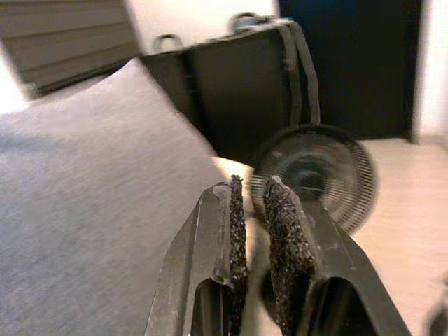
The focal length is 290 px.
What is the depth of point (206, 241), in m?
0.069
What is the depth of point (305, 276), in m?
0.065
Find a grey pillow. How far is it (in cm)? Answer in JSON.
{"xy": [92, 197], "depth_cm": 21.9}
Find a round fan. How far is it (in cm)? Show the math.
Pixel: (318, 171)
Edge pixels: (254, 167), (376, 184)
Span in the image = sqrt((376 - 254)^2 + (184 - 167)^2) = 123 px
Real span ≈ 31.9 cm
Distance = focal length * real span / span in the image = 290 * 31.9 / 123 = 75.2 cm
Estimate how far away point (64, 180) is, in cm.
21.3
